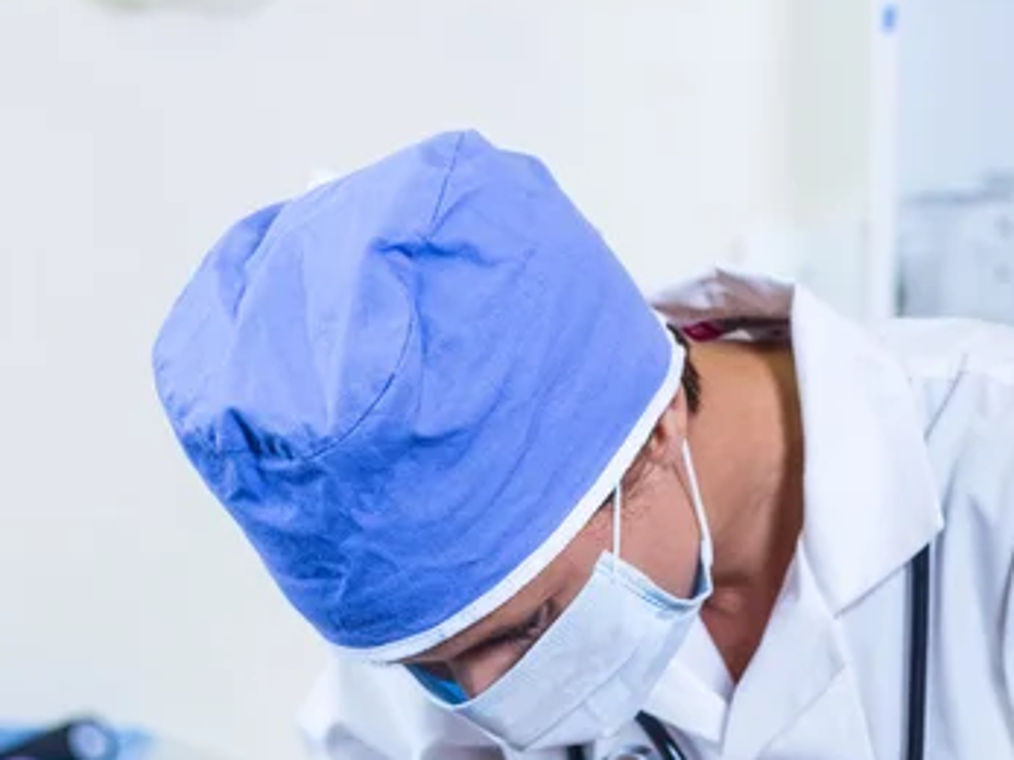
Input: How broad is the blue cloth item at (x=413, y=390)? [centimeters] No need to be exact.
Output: Roughly 19 centimeters.
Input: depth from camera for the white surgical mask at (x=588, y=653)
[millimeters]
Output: Roughly 1602 millimeters.
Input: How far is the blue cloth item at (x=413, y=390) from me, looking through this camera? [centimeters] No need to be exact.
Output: Roughly 149 centimeters.
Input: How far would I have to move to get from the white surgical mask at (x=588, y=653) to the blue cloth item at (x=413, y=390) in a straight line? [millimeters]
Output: Roughly 163 millimeters.
